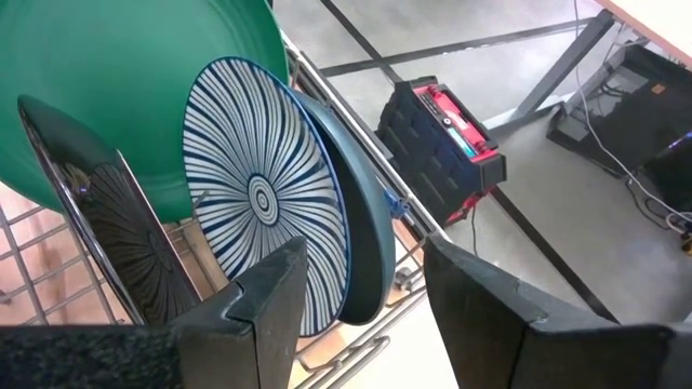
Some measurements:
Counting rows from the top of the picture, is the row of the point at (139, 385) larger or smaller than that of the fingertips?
Larger
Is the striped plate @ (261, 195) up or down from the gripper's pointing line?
Down
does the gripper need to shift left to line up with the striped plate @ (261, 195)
Yep
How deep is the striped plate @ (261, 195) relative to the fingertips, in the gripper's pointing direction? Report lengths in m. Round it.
~0.16 metres
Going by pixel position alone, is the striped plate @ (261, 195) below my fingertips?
Nope
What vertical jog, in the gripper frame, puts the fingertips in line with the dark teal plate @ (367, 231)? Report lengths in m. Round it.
Down by 0.04 metres
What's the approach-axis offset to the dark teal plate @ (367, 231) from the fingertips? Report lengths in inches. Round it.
~3 inches
